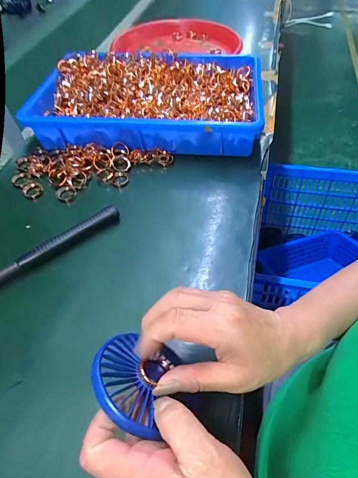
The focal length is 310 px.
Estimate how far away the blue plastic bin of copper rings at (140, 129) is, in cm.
53.3
